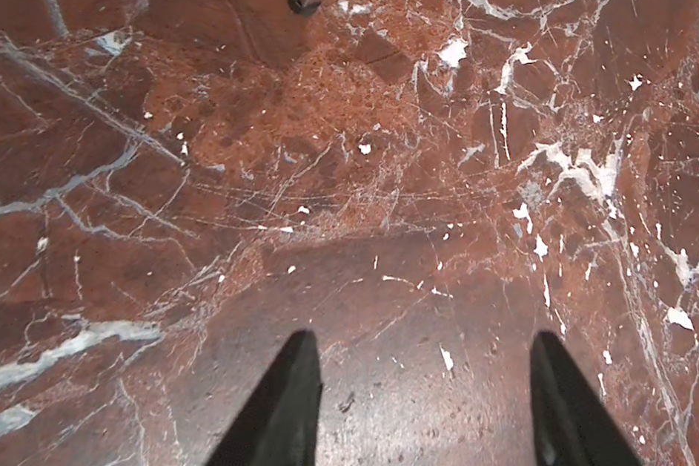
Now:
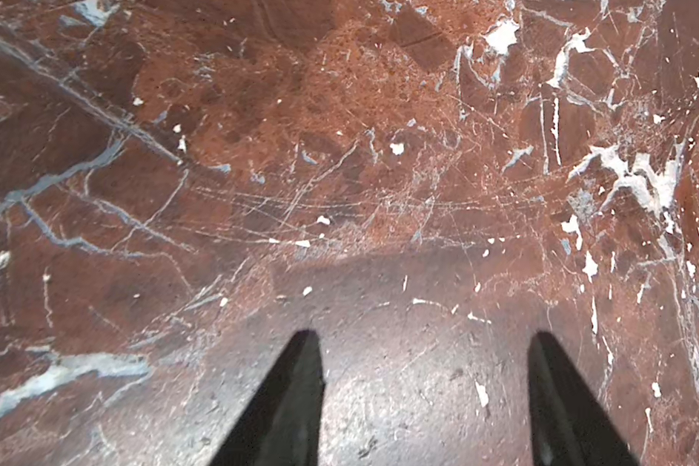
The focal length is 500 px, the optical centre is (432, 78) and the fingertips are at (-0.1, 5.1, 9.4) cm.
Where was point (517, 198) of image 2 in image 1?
[471, 189]
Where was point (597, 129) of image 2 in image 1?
[542, 129]
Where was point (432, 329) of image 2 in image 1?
[400, 302]
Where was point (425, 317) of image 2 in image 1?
[394, 291]
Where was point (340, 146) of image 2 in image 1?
[316, 148]
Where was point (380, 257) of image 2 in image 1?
[353, 240]
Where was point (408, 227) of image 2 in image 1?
[377, 215]
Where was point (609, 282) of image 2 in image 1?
[559, 261]
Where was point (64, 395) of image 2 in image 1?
[92, 355]
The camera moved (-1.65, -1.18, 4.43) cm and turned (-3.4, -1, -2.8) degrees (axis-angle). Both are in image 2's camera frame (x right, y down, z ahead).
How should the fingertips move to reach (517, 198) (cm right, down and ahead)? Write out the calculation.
In image 1: (471, 189)
Lens distortion: small
With the camera's turn undone = (471, 189) rotated by (3.4, 1, 2.8) degrees = (475, 160)
Parallax in x = 475 - 517 = -42 px
Pixels from centre = 475 - 432 = 43 px
Depth = (focal length * move right - pixels from centre * move ahead) / parallax = (500 * (-1.65) - 43 * 4.43) / (-42) = (-825 - 190.49) / (-42) = -1015.49 / (-42) = 24.2 cm
Right of the camera ~ 4.1 cm
Down from the camera ~ 5.5 cm
From the fingertips = (right, down, depth) - fingertips = (4.1, 5.5, 24.2) - (-0.1, 5.1, 9.4) = (4.2, 0.4, 14.8) cm
Would the fingertips close on that exact spot? no
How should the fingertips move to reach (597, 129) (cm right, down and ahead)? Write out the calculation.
In image 1: (542, 129)
Lens distortion: small
With the camera's turn undone = (542, 129) rotated by (3.4, 1, 2.8) degrees = (549, 105)
Parallax in x = 549 - 597 = -48 px
Pixels from centre = 549 - 432 = 117 px
Depth = (focal length * move right - pixels from centre * move ahead) / parallax = (500 * (-1.65) - 117 * 4.43) / (-48) = (-825 - 518.31) / (-48) = -1343.31 / (-48) = 28.0 cm
Right of the camera = (x - centre x) * depth / focal length = (597 - 432) * 28.0 / 500 = 9.2 cm
Down from the camera = (y - centre y) * depth / focal length = (129 - 78) * 28.0 / 500 = 2.9 cm
From the fingertips = (right, down, depth) - fingertips = (9.2, 2.9, 28.0) - (-0.1, 5.1, 9.4) = (9.3, -2.2, 18.6) cm
Would the fingertips close on that exact spot? no
